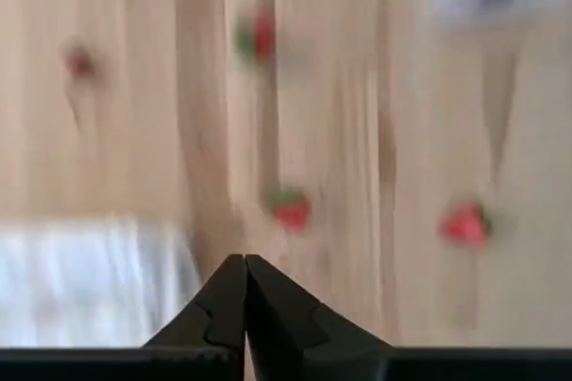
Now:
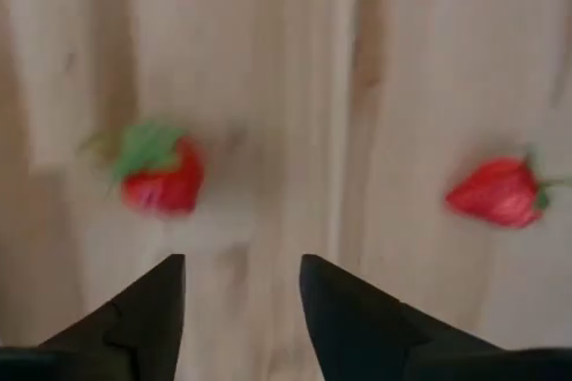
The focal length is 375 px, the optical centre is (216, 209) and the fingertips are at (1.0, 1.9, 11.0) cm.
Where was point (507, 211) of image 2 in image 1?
[471, 231]
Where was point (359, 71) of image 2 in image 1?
[384, 160]
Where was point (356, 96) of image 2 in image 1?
[383, 172]
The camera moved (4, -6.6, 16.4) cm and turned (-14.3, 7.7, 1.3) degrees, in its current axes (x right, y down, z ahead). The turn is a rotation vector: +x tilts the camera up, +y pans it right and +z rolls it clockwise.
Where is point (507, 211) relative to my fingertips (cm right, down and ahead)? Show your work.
In image 1: (471, 231)
Lens distortion: small
Corrected for the turn = (471, 231) rotated by (14.3, -7.7, -1.3) degrees = (406, 133)
Disparity in x = 406 - 507 = -101 px
Pixels from centre = 406 - 216 = 190 px
Depth = (focal length · move right - pixels from centre · move ahead) / disparity = (375 · 4 - 190 · 16.4) / (-101) = (1500 - 3116) / (-101) = -1616 / (-101) = 16.0 cm
Right of the camera ≈ 12.6 cm
Down from the camera ≈ 0.1 cm
From the fingertips = (right, down, depth) - fingertips = (12.6, 0.1, 16.0) - (1.0, 1.9, 11.0) = (11.6, -1.8, 5.0) cm
Is that point where the fingertips would close? no
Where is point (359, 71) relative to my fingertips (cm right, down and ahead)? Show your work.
In image 1: (384, 160)
Lens distortion: small
Corrected for the turn = (384, 160) rotated by (14.3, -7.7, -1.3) degrees = (333, 61)
Disparity in x = 333 - 359 = -26 px
Pixels from centre = 333 - 216 = 117 px
Depth = (focal length · move right - pixels from centre · move ahead) / disparity = (375 · 4 - 117 · 16.4) / (-26) = (1500 - 1918.8) / (-26) = -418.8 / (-26) = 16.1 cm
Right of the camera = (x - centre x) · depth / focal length = (359 - 216) · 16.1 / 375 = 6.1 cm
Down from the camera = (y - centre y) · depth / focal length = (71 - 209) · 16.1 / 375 = -5.9 cm
From the fingertips = (right, down, depth) - fingertips = (6.1, -5.9, 16.1) - (1.0, 1.9, 11.0) = (5.1, -7.8, 5.1) cm
Is that point where the fingertips would close? no
